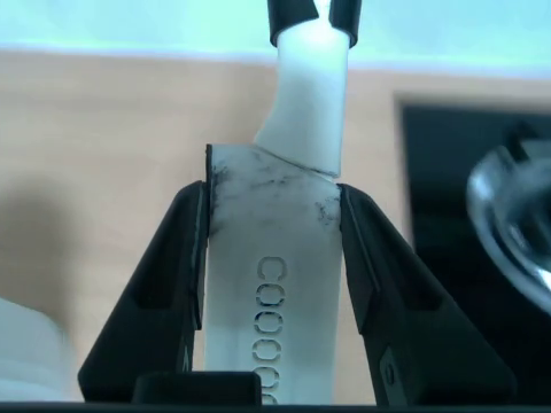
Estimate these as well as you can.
**Is the blade near (x=270, y=264) less than 20 cm out from the lens?**
yes

**Camera-to-point (x=33, y=140) range (centimeters)?**
52.0

**Tell me the distance from the camera to point (x=92, y=301). Measure in centimeters.**
39.5

**How far from the camera would you say point (x=290, y=174) is (centimeters)?**
13.4

**how far between point (x=536, y=391) and the blade near (x=270, y=264)
Measure in centimeters.**
36.2

